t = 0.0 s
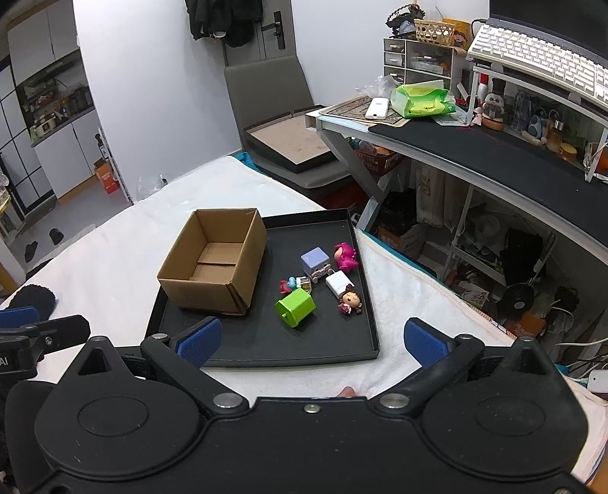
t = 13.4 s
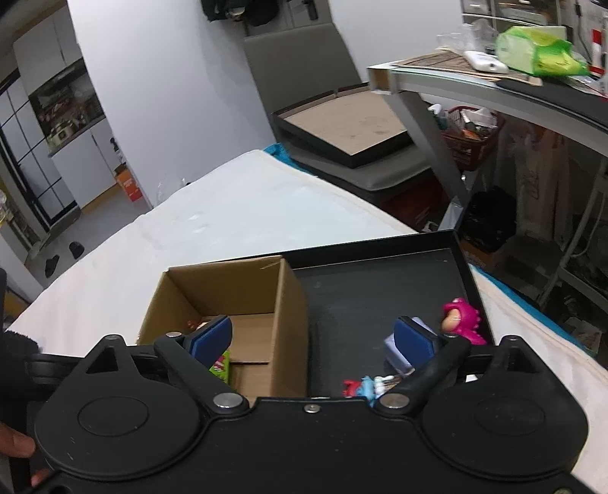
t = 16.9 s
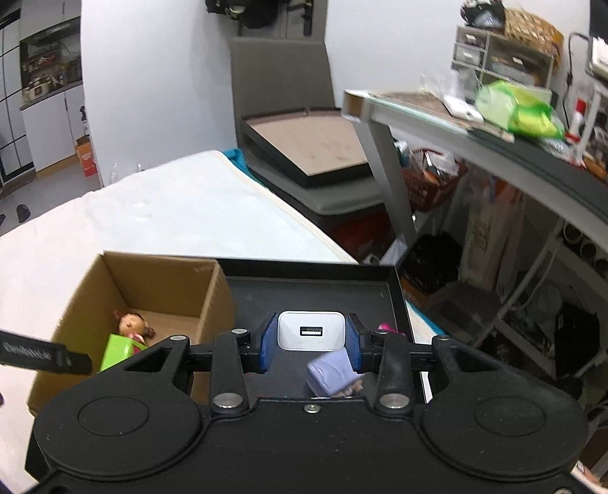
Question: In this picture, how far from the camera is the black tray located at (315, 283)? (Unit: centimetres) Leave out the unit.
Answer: 36.9

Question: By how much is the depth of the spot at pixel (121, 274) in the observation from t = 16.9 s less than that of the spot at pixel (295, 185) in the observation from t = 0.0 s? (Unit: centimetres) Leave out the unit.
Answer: 57.7

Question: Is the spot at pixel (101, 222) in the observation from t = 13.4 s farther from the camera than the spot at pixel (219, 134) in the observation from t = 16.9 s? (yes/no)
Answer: Yes.

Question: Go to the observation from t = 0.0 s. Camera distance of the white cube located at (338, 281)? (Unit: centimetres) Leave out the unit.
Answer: 50.9

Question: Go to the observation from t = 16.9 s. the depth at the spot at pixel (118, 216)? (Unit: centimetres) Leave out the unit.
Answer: 47.4

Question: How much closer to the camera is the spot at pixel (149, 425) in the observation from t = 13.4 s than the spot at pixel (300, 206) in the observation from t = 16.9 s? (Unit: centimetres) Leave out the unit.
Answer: 53.5

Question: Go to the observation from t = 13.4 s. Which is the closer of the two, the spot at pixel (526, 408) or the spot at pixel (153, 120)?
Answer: spot at pixel (526, 408)

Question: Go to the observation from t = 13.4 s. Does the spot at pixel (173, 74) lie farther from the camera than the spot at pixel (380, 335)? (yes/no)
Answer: Yes.

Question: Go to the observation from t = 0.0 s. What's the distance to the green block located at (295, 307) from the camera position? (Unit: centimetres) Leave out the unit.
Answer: 44.6

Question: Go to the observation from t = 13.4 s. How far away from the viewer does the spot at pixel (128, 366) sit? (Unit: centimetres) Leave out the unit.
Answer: 6.4

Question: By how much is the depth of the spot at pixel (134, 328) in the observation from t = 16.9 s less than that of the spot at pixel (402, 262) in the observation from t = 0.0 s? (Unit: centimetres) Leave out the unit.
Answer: 28.5

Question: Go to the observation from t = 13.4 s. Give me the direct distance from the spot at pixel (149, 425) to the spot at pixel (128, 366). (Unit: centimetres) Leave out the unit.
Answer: 2.9

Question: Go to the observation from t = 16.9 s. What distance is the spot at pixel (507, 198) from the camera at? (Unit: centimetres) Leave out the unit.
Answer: 46.3

